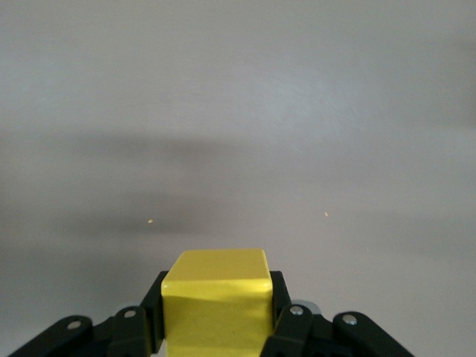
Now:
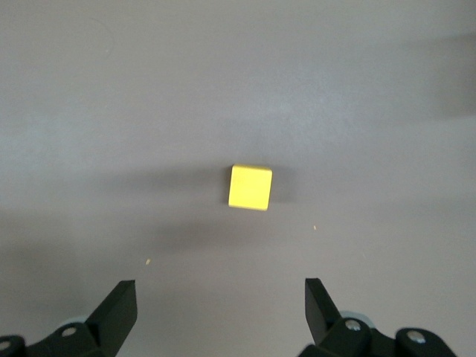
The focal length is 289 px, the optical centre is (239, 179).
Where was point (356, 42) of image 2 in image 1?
[410, 30]
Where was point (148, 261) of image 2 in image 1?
[150, 221]
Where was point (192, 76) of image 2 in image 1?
[231, 34]
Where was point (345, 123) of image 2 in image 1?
[380, 114]
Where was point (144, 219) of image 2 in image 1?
[153, 177]
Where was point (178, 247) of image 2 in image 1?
[184, 212]
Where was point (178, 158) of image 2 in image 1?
[200, 120]
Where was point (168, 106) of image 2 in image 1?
[199, 61]
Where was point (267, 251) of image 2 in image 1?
[274, 230]
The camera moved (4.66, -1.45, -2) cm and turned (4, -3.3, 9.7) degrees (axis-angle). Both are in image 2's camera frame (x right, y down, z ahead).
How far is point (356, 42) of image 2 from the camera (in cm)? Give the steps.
In image 1: (410, 30)
Lens distortion: small
Without the rotation = (410, 30) rotated by (-4, 3.3, -9.7) degrees = (400, 23)
Parallax in x = 400 - 356 = 44 px
Pixels from centre = 400 - 239 = 161 px
Depth = (focal length * move right - pixels from centre * move ahead) / parallax = (289 * 4.66 - 161 * (-2)) / 44 = (1346.74 - (-322)) / 44 = 1668.74 / 44 = 37.9 cm
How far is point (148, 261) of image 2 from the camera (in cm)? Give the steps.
In image 1: (150, 221)
Lens distortion: small
Without the rotation = (150, 221) rotated by (-4, 3.3, -9.7) degrees = (177, 254)
Parallax in x = 177 - 148 = 29 px
Pixels from centre = 177 - 239 = -62 px
Depth = (focal length * move right - pixels from centre * move ahead) / parallax = (289 * 4.66 - (-62) * (-2)) / 29 = (1346.74 - 124) / 29 = 1222.74 / 29 = 42.2 cm
